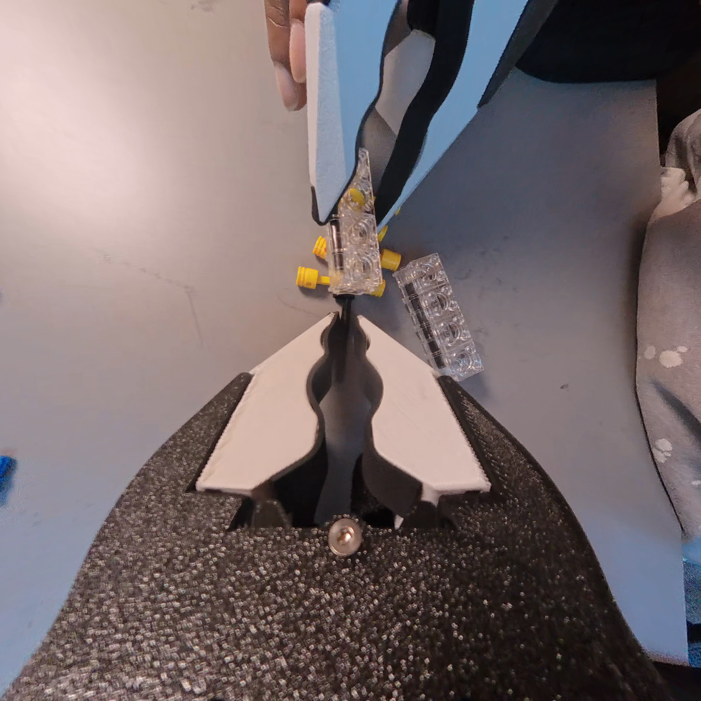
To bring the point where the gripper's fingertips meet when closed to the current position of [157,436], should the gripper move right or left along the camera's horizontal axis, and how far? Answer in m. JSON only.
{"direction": "left", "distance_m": 0.087}

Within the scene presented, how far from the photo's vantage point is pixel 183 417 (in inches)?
5.30

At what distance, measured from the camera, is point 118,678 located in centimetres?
3.8

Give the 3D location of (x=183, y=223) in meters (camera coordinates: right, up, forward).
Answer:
(-0.081, 0.061, 0.142)

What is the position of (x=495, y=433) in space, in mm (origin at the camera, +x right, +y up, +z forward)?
(38, -22, 77)

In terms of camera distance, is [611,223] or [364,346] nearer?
[364,346]

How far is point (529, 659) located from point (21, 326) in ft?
0.623

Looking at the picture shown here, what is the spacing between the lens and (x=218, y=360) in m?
0.140

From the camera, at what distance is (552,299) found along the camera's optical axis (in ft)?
0.615

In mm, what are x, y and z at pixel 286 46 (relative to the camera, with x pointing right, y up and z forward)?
(-25, 116, 112)

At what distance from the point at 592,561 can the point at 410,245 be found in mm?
152

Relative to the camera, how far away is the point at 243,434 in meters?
0.076

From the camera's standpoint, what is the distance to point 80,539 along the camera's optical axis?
122 mm

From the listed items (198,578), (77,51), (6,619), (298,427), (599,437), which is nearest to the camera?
(198,578)

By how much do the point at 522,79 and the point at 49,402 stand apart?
32.5 centimetres

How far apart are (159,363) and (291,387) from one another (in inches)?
3.20

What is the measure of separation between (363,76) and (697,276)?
0.219 metres

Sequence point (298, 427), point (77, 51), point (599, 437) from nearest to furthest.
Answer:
point (298, 427) → point (77, 51) → point (599, 437)

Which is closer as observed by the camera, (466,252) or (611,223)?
(466,252)

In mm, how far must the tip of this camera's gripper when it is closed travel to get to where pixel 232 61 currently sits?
150

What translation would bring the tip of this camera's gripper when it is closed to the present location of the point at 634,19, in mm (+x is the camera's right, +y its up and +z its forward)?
(190, 207, 44)

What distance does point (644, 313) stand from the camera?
190 mm

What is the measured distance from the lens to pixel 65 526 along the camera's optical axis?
0.396ft

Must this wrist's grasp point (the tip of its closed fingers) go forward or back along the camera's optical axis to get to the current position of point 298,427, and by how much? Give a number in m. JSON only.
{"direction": "back", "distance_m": 0.075}

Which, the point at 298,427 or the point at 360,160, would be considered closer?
the point at 298,427

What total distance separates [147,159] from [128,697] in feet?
0.603

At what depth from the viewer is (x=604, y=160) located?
8.18 inches
